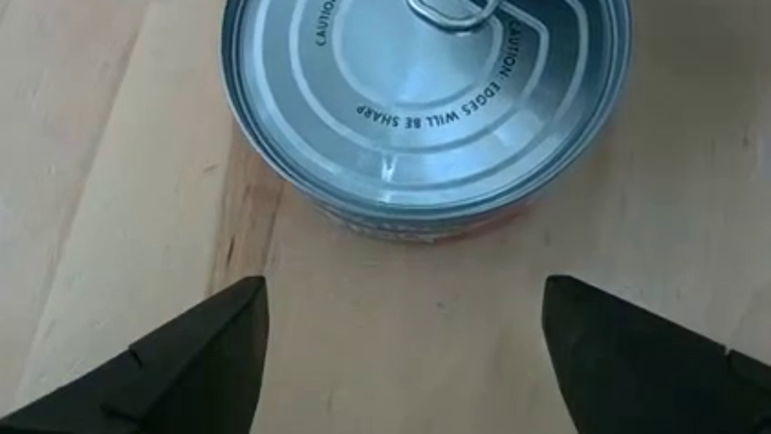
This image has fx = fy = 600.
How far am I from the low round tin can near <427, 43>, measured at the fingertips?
around 2.0 inches
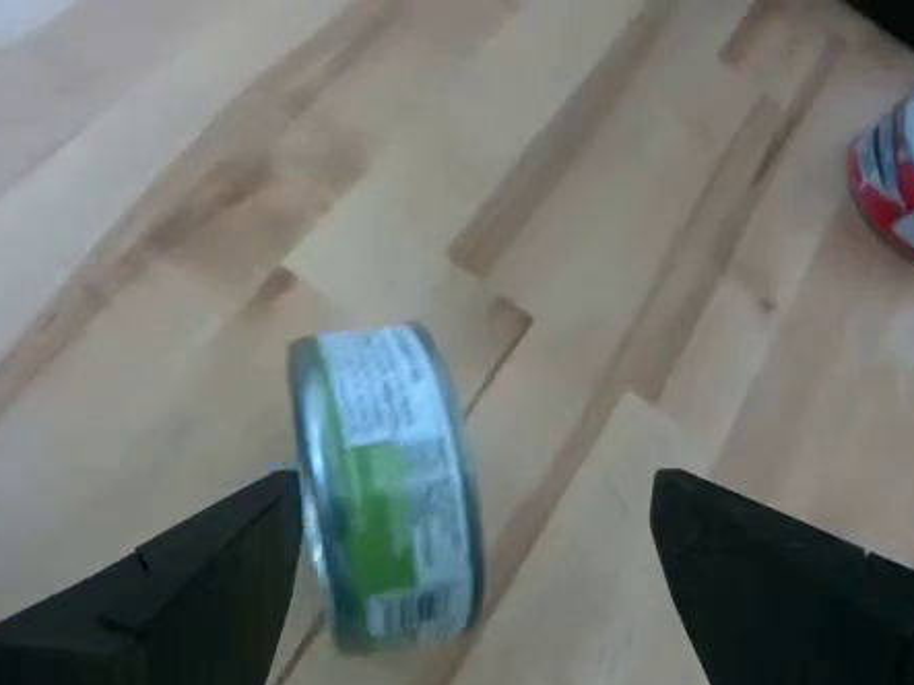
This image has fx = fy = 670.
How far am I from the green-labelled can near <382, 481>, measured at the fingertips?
around 1.5 inches
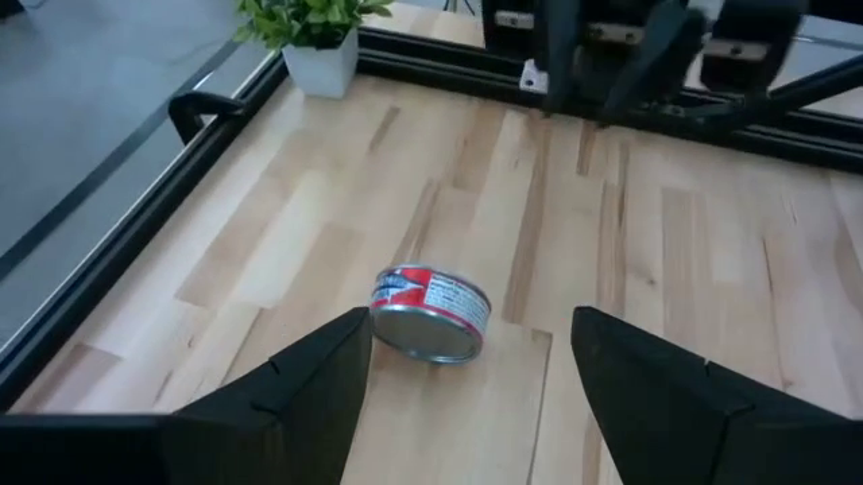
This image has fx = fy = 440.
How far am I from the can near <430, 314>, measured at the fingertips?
around 6.4 inches
